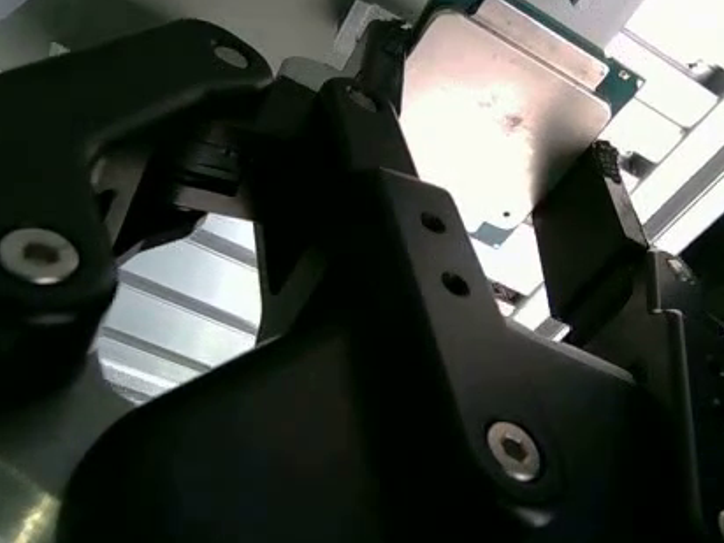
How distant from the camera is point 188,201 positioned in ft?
0.35

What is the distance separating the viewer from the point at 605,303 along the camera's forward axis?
13.0 cm

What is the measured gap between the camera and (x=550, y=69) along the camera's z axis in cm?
13.6

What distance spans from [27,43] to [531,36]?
17.7 centimetres

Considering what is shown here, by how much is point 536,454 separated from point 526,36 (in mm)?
93

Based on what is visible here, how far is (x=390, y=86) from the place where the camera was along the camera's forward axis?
0.13 meters

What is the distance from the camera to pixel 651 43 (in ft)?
0.70

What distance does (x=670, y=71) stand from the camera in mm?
220

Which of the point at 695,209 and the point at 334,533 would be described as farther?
the point at 695,209

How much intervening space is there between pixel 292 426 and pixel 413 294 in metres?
0.02

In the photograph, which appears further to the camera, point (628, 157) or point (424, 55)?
point (628, 157)

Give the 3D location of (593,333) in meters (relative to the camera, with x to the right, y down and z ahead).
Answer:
(0.043, 0.011, 0.126)

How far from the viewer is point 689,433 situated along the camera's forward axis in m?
0.08

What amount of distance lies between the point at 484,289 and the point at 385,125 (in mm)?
37

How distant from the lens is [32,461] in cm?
6.3

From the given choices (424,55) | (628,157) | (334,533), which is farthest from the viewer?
(628,157)

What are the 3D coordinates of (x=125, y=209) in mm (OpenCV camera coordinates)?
(-32, -8, 98)

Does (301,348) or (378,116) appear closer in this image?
(301,348)

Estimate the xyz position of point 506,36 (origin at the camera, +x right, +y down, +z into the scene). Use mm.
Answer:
(29, -46, 134)

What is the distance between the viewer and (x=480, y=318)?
0.262 ft

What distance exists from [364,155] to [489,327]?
0.03 m

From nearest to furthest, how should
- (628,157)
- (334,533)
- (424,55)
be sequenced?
(334,533) → (424,55) → (628,157)
